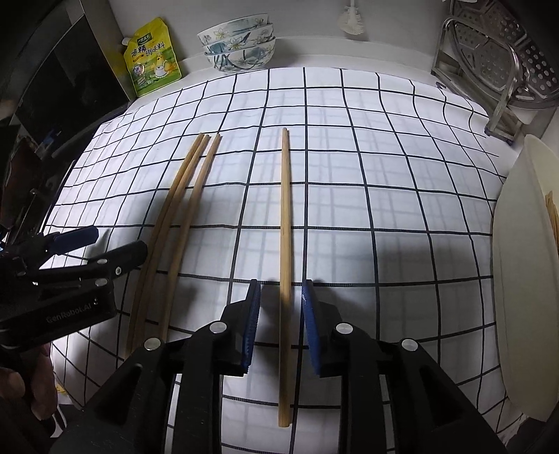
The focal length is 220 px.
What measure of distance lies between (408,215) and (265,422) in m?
0.171

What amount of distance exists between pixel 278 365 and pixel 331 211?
0.107 meters

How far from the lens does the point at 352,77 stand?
198 mm

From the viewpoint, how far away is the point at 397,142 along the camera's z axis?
173 millimetres

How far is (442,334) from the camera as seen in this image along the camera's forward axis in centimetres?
10.1

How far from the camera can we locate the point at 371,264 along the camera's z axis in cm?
12.9

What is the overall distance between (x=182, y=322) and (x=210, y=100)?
0.261m

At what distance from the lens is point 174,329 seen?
123 millimetres

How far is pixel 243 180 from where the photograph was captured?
169 millimetres

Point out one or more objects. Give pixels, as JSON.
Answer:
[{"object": "white plate", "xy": [528, 279]}]

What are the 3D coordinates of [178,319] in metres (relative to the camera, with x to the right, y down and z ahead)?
(-0.069, 0.055, 0.126)

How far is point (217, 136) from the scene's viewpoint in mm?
197

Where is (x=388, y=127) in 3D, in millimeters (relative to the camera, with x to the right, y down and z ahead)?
(113, -116, 183)

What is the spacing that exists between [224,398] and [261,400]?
0.023 meters

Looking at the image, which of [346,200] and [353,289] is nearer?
[353,289]

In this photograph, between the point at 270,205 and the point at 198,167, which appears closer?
the point at 270,205

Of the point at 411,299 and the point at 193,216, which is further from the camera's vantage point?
the point at 193,216

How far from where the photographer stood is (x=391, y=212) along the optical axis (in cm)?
14.3
